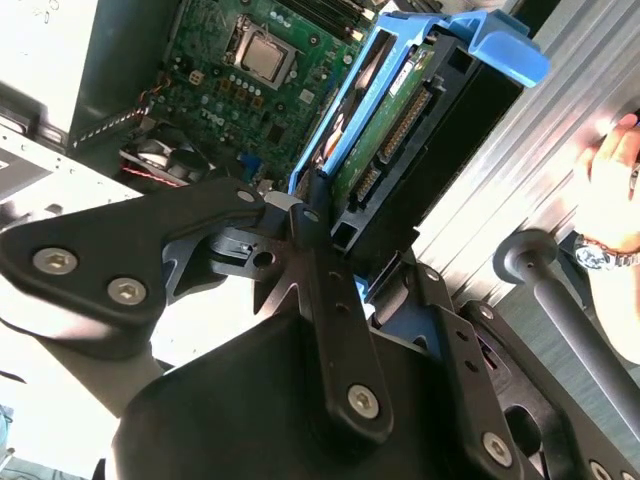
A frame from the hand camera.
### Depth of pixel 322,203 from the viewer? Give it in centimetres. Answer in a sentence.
Looking through the camera, pixel 322,203 is about 13.4 cm away.

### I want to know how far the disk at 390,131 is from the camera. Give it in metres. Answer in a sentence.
The range from the camera to the disk at 390,131 is 0.113 m.

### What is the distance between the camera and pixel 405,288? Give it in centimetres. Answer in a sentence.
Measured from the camera, pixel 405,288 is 12.3 cm away.

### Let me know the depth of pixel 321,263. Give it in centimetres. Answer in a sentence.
The distance from the camera to pixel 321,263 is 9.5 cm.

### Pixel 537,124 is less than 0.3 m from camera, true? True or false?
False

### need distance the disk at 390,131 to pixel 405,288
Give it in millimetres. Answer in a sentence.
The disk at 390,131 and pixel 405,288 are 47 mm apart.

